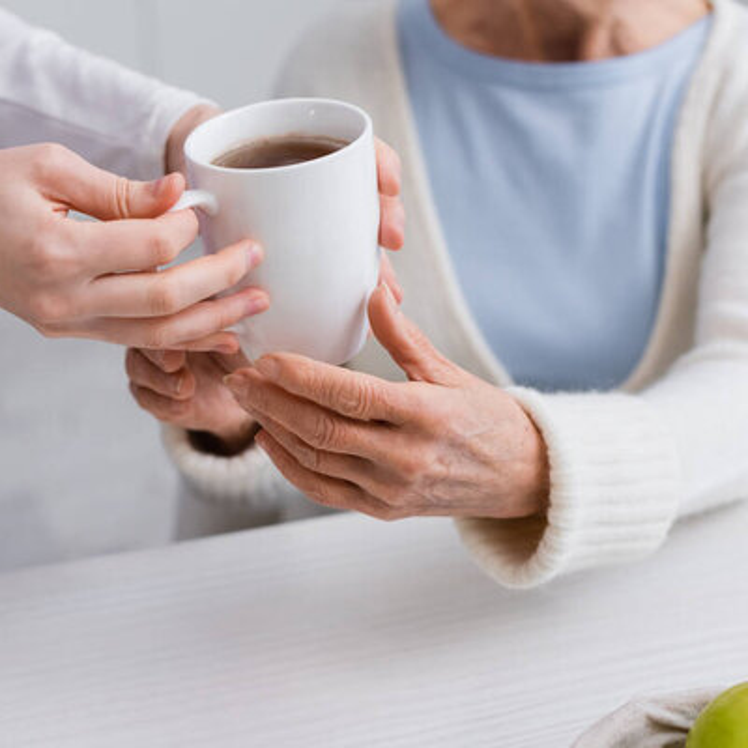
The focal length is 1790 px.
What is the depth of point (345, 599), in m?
0.849
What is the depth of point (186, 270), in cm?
73.8
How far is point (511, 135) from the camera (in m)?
1.095
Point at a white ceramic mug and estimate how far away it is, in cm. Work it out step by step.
Position in the image: (296, 223)
Edge pixels: (264, 101), (331, 363)
Span in pixels = sqrt((331 - 264)^2 + (363 - 101)^2) = 270 px
Real span ≈ 11.4 cm
Distance from the camera = focal length * real span / span in pixels = 1790 * 11.4 / 270 = 75.6 cm
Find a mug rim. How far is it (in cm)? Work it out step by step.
Position in the image: (273, 105)
Edge pixels: (184, 148), (373, 122)
Span in pixels = sqrt((373 - 184)^2 + (148 - 122)^2) = 191 px
Real span ≈ 8.2 cm
Distance from the camera = focal length * real span / span in pixels = 1790 * 8.2 / 191 = 76.8 cm
